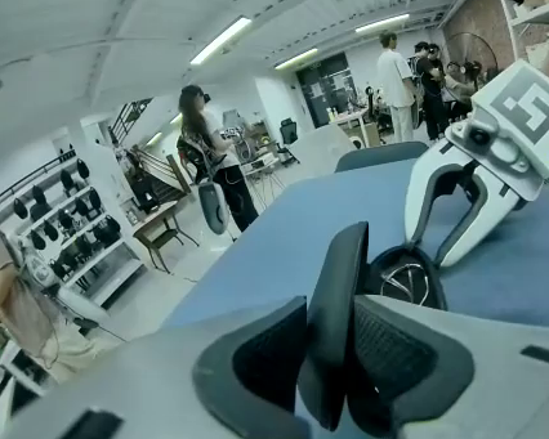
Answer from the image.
The camera sees pixel column 279, row 251 at a depth of 35 centimeters.
Of the pair the raised lid @ column 334, row 299 and pixel column 424, row 327, the one farther out is the raised lid @ column 334, row 299.
As for pixel column 151, row 187 and pixel column 355, row 202, the farther away is pixel column 151, row 187.
